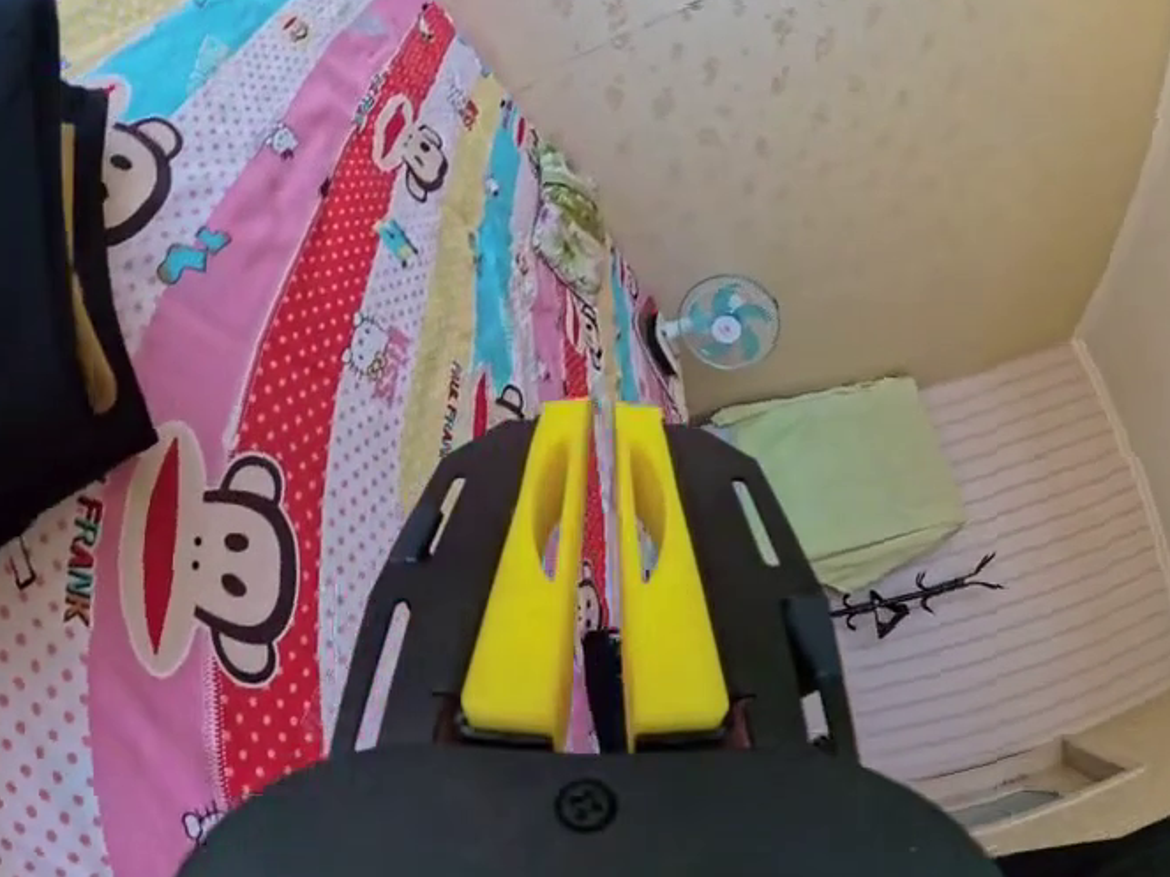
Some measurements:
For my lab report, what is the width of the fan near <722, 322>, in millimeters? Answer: 328 mm
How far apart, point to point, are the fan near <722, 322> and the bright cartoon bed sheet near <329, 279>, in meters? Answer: 1.253 m
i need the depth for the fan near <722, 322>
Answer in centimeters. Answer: 153.7 cm
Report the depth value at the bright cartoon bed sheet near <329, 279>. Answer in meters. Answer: 0.482 m
